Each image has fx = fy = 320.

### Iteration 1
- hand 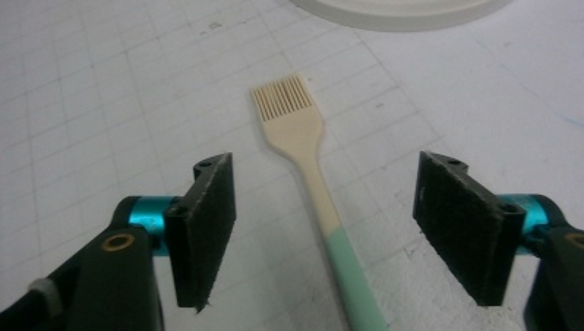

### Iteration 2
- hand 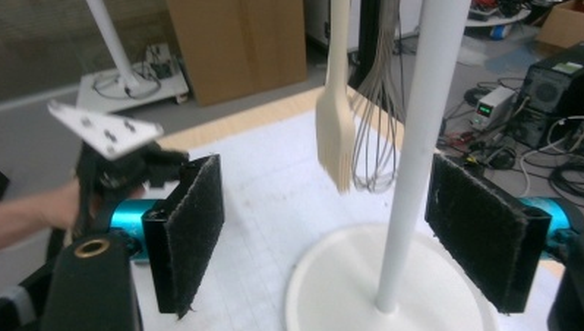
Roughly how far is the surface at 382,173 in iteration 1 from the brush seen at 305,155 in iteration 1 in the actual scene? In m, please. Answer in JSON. {"answer_m": 0.040}
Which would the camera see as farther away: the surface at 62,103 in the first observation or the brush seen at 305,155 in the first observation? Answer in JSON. {"answer": "surface at 62,103 in the first observation"}
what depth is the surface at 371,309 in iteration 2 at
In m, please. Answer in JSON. {"answer_m": 0.325}
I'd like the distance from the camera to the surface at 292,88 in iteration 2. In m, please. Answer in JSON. {"answer_m": 2.069}
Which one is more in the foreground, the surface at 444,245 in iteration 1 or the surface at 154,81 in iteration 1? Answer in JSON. {"answer": "surface at 444,245 in iteration 1"}
